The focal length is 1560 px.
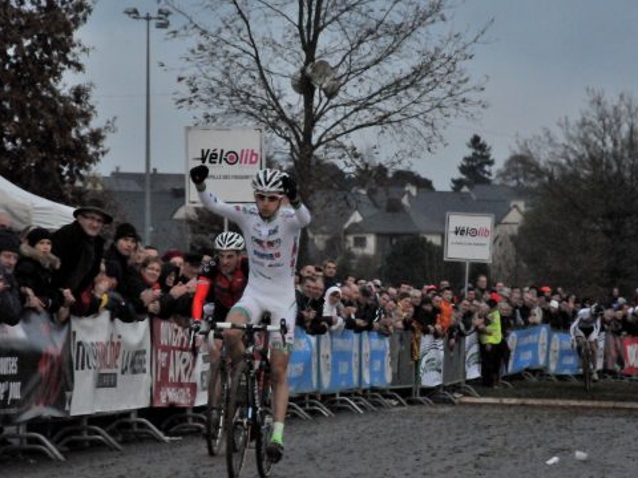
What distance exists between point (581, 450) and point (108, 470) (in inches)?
191

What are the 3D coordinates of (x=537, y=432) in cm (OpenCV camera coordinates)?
(238, 210, 1700)

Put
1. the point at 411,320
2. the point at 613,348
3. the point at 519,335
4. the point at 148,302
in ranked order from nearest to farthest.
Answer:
the point at 148,302
the point at 411,320
the point at 519,335
the point at 613,348

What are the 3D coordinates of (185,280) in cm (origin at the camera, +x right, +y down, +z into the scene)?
(-143, 45, 1675)

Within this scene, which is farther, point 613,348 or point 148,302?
point 613,348

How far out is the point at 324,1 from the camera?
3584cm

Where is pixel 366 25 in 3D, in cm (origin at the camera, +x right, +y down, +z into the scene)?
(108, -488, 3578)

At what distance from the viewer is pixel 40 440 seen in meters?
12.9

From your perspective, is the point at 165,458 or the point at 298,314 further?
the point at 298,314

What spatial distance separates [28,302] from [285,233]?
2.37 meters

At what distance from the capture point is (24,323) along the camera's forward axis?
41.5 ft

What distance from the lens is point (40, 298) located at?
12879 millimetres

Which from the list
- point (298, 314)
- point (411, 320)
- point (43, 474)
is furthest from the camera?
point (411, 320)

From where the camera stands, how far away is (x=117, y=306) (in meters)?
14.4

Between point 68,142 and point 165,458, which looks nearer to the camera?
point 165,458

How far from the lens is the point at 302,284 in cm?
1936

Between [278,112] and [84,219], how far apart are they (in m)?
22.2

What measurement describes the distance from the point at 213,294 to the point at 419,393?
11.4 metres

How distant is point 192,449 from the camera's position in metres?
13.9

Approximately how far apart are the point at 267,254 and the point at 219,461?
74.0 inches

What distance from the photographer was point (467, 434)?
16.4 metres

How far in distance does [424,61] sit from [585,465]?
2378 centimetres

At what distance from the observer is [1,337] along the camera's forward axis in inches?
483
